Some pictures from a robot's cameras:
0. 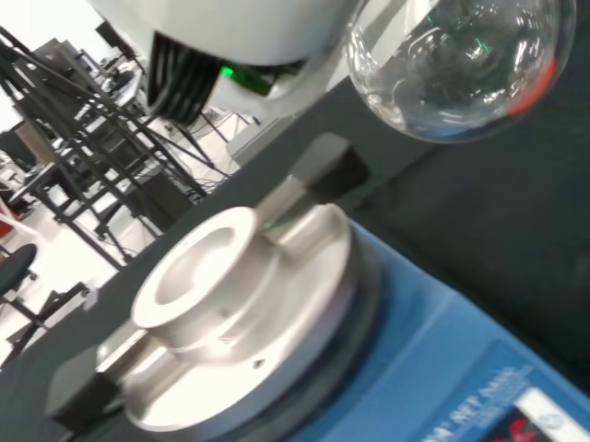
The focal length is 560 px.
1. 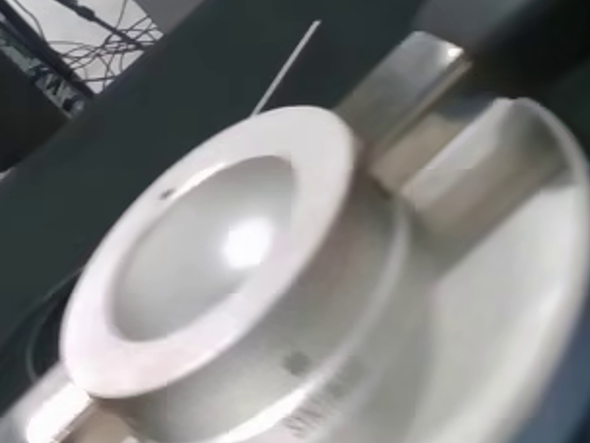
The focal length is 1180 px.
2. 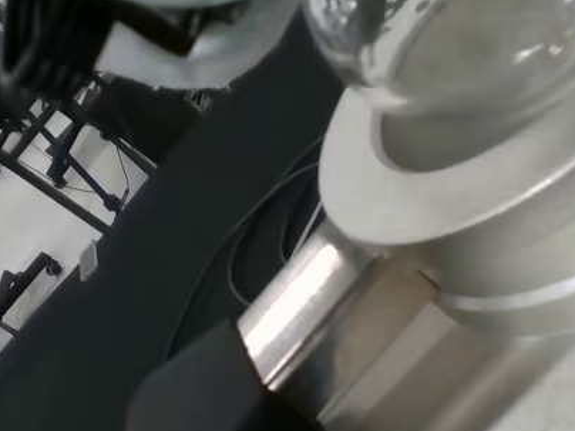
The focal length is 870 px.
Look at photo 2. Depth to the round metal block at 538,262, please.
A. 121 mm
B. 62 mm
A. 121 mm
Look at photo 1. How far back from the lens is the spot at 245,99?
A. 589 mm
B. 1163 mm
A. 589 mm
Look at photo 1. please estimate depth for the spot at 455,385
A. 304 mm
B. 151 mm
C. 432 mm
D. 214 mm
D. 214 mm
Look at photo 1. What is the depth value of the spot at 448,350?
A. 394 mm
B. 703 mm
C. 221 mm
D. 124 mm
C. 221 mm
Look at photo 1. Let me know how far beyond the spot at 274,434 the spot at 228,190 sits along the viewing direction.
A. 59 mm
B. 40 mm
B. 40 mm
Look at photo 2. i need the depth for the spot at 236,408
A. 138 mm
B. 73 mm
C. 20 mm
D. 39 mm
A. 138 mm
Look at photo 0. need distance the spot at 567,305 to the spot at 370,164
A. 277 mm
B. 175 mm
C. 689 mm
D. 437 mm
A. 277 mm
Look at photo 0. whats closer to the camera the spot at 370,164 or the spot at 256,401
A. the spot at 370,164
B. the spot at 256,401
B. the spot at 256,401
